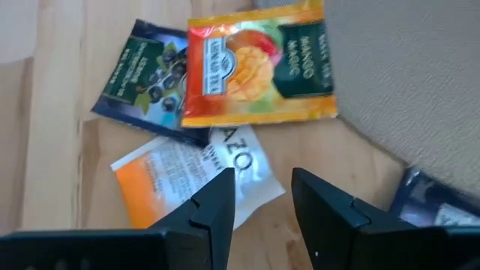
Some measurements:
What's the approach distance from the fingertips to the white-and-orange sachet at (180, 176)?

18mm

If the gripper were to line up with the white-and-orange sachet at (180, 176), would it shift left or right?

left

